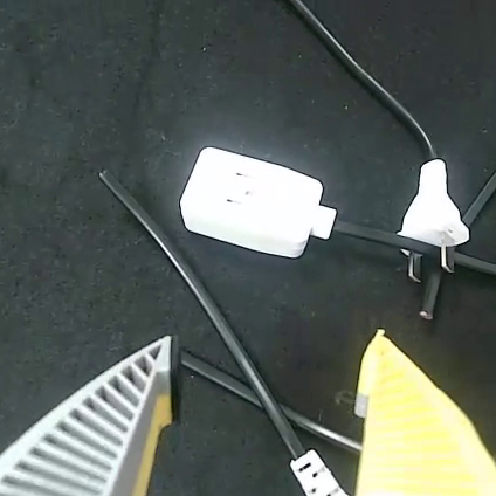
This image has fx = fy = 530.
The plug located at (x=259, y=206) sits 196 millimeters from the camera.
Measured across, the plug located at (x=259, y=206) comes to 33 millimeters.
